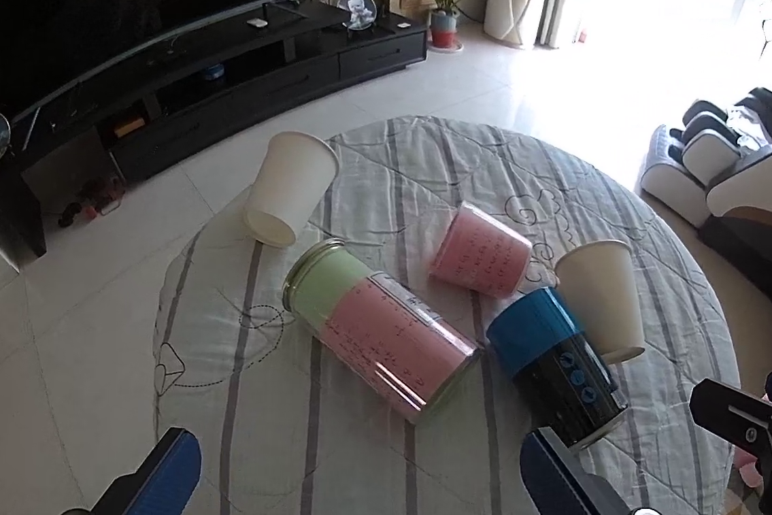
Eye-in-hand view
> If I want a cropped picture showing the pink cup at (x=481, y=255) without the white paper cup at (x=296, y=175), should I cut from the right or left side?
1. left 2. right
1
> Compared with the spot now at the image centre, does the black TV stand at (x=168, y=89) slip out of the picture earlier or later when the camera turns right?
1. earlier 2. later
1
